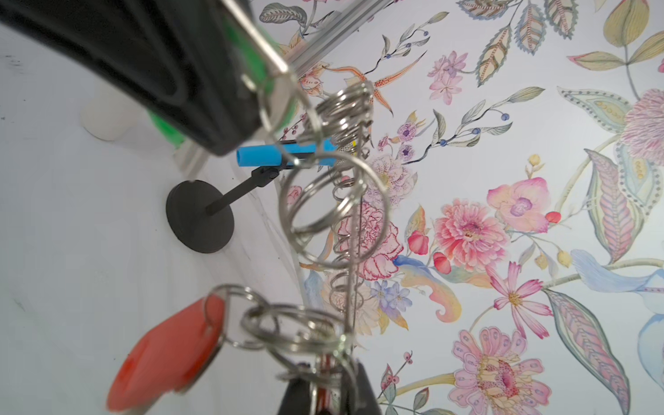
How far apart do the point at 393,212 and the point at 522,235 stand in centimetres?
22.1

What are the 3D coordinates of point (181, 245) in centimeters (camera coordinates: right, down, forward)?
(-22.0, 5.2, 43.0)

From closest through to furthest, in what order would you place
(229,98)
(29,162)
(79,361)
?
(229,98)
(79,361)
(29,162)

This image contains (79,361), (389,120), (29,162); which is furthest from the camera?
(389,120)

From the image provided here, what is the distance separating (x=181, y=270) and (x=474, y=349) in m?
0.476

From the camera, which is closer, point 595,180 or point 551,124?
point 595,180

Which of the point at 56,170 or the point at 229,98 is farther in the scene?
the point at 56,170

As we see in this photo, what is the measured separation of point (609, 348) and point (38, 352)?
669 millimetres

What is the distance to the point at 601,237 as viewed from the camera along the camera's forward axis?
0.439 m

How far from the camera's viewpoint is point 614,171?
441mm

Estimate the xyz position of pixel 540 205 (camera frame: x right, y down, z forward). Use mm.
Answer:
(331, -4, 482)

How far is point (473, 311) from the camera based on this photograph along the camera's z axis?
0.511 metres

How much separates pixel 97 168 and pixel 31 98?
96mm

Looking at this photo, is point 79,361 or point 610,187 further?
point 610,187

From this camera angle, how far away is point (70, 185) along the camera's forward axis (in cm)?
34.1

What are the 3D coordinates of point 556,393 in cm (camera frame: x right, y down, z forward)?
(32.6, 25.3, 44.1)

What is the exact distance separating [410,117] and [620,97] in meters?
0.311

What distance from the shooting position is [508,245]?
0.497m

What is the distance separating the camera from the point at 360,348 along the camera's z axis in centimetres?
59.6

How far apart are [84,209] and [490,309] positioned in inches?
23.28

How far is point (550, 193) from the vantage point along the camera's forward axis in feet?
1.565

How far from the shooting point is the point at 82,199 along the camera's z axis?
0.346 metres

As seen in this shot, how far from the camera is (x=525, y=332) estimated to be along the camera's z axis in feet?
1.543
